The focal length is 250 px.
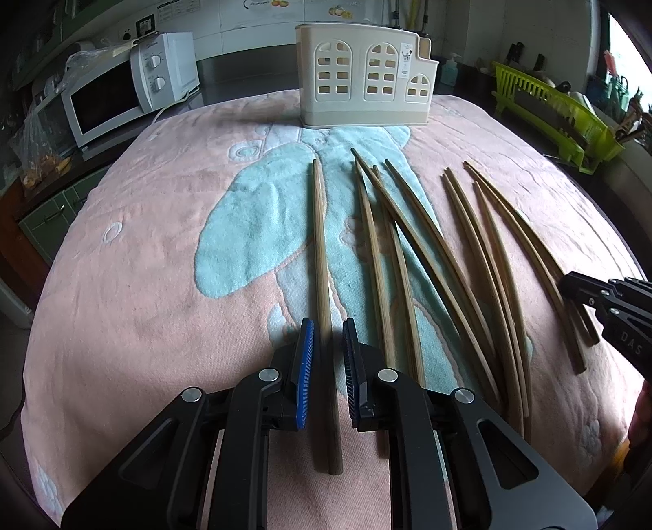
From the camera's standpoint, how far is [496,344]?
4.67 inches

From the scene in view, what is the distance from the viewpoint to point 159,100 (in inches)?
19.18

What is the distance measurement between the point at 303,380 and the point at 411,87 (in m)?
0.361

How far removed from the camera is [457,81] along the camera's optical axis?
76.2 centimetres

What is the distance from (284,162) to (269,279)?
0.452ft

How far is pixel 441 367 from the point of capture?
0.116m

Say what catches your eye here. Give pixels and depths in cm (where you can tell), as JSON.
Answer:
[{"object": "chopsticks", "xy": [428, 261], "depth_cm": 15.1}, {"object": "lime green dish rack", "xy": [558, 110]}, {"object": "white microwave", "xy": [122, 90]}, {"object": "pink towel", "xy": [122, 285], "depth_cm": 14.0}, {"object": "cream utensil holder", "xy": [367, 82], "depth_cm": 25.4}]

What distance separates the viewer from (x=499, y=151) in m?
0.290

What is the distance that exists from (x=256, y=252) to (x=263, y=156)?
0.135 m

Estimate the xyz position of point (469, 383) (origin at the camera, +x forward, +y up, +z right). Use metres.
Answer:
(0.109, -0.065, 0.076)

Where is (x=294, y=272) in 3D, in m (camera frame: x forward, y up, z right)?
(0.152, -0.005, -0.020)

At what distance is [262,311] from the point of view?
5.32 inches

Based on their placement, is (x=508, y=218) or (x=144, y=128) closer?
(x=508, y=218)

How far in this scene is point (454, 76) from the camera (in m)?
0.744

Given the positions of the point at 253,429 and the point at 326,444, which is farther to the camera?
the point at 326,444

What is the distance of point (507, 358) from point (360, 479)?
0.328 ft

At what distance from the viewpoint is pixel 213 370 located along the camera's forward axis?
11.2cm

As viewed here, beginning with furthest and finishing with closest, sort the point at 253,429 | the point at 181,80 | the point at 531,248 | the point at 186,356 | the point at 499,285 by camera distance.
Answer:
the point at 181,80 → the point at 531,248 → the point at 499,285 → the point at 186,356 → the point at 253,429
